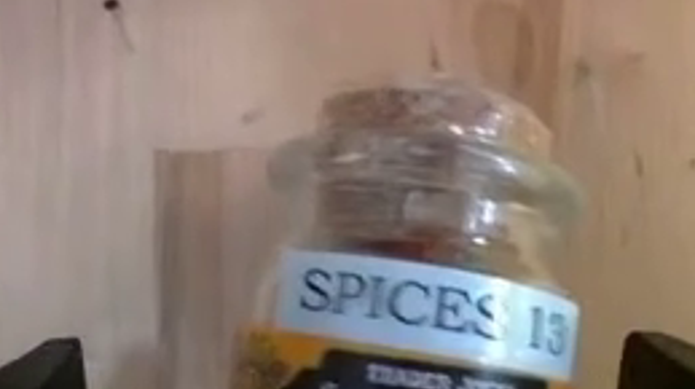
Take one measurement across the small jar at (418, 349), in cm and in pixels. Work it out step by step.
True size: about 3.6 cm
Edge pixels: (249, 325), (573, 372)
Size in the image = sqrt((573 - 249)^2 + (372 - 325)^2) = 327 px
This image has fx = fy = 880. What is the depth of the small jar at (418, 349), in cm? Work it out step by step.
Distance from the camera = focal length * true size / size in the image = 880 * 3.6 / 327 = 9.7 cm
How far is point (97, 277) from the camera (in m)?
0.132
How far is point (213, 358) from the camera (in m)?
0.130
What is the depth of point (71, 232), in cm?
13.3
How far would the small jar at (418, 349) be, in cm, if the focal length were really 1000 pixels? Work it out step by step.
Distance from the camera = focal length * true size / size in the image = 1000 * 3.6 / 327 = 11.0 cm
